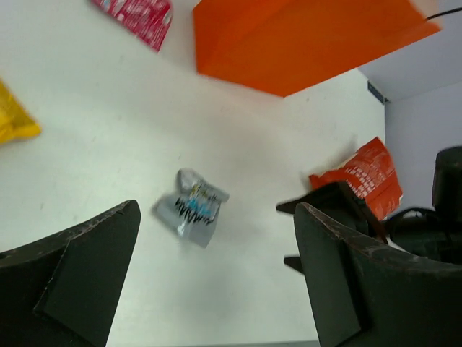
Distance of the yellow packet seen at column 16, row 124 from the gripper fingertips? about 0.246 m
